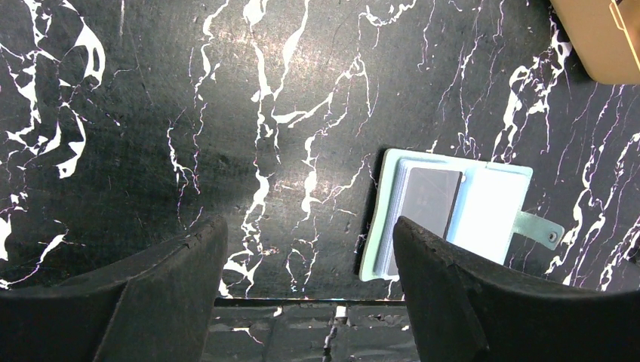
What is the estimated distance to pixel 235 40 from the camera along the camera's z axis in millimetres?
184

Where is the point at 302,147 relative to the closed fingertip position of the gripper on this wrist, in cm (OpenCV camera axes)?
(-0.5, -4.2, 6.5)

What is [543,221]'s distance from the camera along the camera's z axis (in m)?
0.291

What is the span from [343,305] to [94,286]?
0.223m

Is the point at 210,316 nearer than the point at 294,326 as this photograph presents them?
Yes

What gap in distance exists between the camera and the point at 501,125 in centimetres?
27.2

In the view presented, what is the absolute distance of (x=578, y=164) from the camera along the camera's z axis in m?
0.322

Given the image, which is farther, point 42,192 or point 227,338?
point 227,338

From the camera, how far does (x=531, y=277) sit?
7.9 centimetres

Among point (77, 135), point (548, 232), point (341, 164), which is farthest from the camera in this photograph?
point (548, 232)

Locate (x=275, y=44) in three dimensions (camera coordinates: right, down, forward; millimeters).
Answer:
(-23, -82, 192)

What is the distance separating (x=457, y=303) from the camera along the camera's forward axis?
0.083m

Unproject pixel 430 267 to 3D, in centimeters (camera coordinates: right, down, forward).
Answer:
(3.6, 2.6, 10.2)

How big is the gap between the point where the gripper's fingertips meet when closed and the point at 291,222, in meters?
0.079

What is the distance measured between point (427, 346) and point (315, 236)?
137 millimetres

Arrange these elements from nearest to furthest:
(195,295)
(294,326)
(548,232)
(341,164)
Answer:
(195,295) → (341,164) → (294,326) → (548,232)

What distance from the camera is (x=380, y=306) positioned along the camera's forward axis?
0.917 ft

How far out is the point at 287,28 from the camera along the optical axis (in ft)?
0.630

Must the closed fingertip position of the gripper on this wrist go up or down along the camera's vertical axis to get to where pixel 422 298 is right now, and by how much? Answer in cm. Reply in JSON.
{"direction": "down", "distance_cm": 2.1}

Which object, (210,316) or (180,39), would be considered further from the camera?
(180,39)

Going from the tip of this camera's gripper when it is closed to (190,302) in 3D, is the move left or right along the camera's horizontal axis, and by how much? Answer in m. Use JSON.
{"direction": "left", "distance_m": 0.038}

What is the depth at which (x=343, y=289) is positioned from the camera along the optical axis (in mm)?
258

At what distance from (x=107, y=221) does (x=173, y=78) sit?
3.53 inches

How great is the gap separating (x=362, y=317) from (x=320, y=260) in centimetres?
7.4

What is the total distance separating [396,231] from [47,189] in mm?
180

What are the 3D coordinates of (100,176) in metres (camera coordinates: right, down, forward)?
(-0.117, -0.004, 0.178)

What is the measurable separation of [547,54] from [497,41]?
58 millimetres
